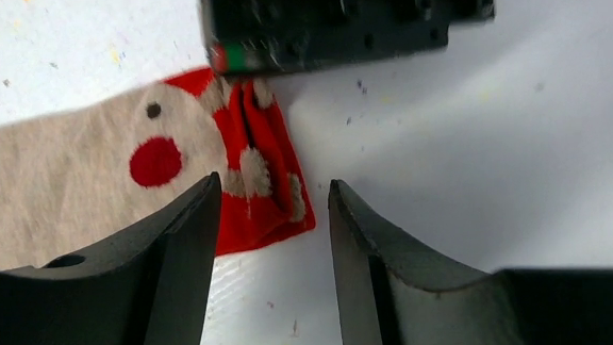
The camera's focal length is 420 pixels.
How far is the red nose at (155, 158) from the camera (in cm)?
19.3
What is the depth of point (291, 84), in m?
0.19
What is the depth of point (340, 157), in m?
0.18
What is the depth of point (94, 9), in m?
0.20
